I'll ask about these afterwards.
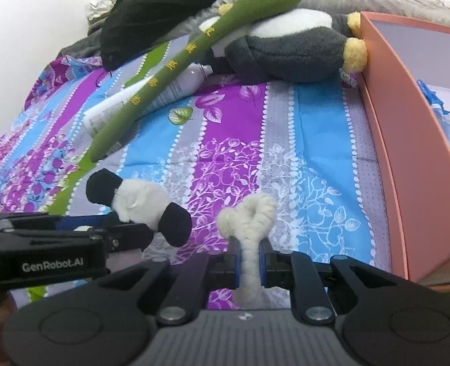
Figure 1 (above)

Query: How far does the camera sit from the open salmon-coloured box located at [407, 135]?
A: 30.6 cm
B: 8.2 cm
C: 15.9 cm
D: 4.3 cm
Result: C: 15.9 cm
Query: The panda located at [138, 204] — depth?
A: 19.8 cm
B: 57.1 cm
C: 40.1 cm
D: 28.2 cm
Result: A: 19.8 cm
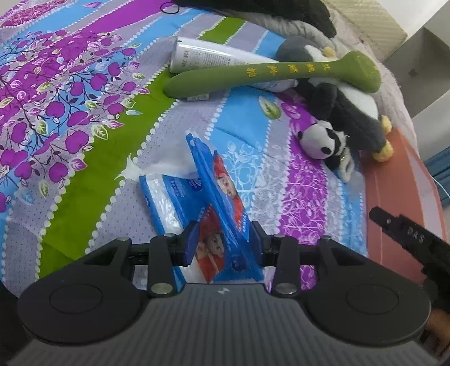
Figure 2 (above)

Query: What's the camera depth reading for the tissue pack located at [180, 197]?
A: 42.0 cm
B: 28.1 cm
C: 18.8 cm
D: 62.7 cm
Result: C: 18.8 cm
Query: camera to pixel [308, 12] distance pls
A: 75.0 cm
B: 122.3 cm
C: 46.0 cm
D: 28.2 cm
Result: C: 46.0 cm
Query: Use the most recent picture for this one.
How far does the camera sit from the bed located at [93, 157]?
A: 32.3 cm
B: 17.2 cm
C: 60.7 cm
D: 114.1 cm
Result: B: 17.2 cm
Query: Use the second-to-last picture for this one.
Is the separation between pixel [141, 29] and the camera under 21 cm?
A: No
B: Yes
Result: A: No
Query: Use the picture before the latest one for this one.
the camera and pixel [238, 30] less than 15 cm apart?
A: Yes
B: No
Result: B: No
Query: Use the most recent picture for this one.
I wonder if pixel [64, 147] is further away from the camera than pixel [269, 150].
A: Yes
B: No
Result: B: No
